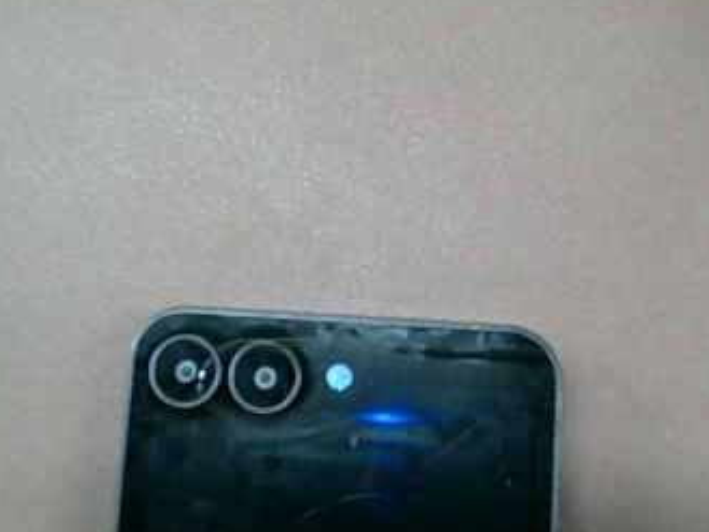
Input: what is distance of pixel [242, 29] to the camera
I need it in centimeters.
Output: About 16.3cm.
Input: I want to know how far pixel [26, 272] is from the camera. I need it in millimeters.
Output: About 160mm.
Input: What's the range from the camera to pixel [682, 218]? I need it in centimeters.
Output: About 15.2cm.
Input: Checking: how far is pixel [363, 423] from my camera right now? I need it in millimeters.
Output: About 142mm.
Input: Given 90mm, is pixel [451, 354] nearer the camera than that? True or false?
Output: False.
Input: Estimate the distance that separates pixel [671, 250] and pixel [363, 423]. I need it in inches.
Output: About 2.6in.
